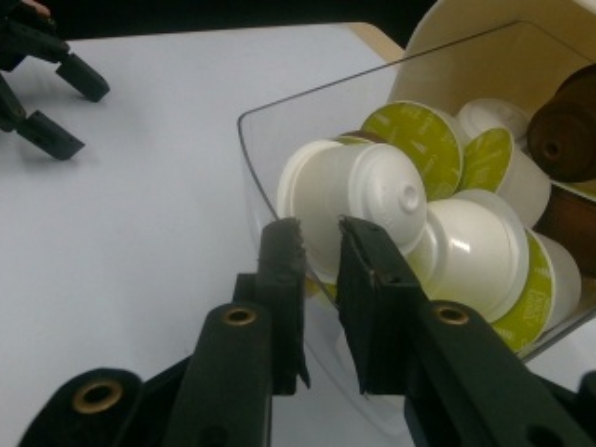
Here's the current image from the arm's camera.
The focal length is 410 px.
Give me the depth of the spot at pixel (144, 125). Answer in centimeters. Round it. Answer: Roughly 35 cm
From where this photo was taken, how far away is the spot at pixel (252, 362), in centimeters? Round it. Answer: Roughly 6 cm
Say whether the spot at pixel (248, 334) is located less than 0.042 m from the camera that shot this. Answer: No
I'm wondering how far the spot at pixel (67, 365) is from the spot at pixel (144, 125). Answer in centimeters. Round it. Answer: Roughly 21 cm
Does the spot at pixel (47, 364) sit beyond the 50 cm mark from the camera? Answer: No
